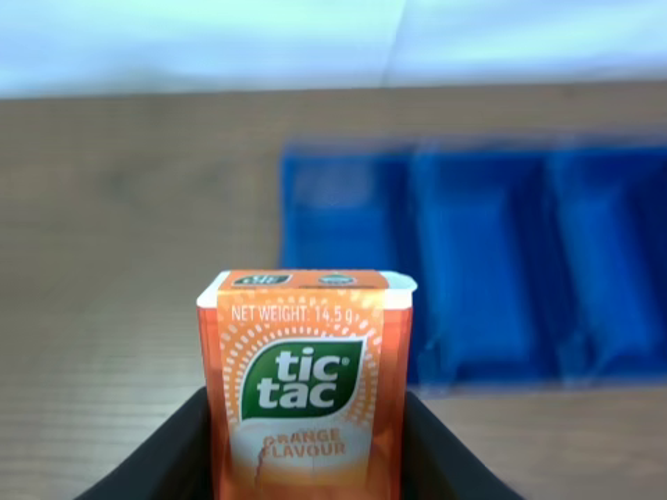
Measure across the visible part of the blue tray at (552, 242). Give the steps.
Actual size ≈ 16.7 cm
Edge pixels: (515, 147), (516, 383)
Size in pixels = √((516 − 515)² + (383 − 147)²) = 236 px
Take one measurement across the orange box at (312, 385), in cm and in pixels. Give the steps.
Actual size ≈ 3.5 cm
Edge pixels: (207, 385), (405, 385)
Size in pixels = 405 − 207 = 198 px
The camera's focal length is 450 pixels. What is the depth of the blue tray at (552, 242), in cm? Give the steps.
Depth = focal length × actual size / size in pixels = 450 × 16.7 / 236 = 31.8 cm
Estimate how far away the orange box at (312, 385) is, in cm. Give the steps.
Depth = focal length × actual size / size in pixels = 450 × 3.5 / 198 = 8.0 cm
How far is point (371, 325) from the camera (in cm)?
7.7
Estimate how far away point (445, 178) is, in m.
0.350
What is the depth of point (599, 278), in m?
0.362
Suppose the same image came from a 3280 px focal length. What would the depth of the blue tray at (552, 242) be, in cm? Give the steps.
Depth = focal length × actual size / size in pixels = 3280 × 16.7 / 236 = 232.1 cm
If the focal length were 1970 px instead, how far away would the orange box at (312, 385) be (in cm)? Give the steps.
Depth = focal length × actual size / size in pixels = 1970 × 3.5 / 198 = 34.8 cm
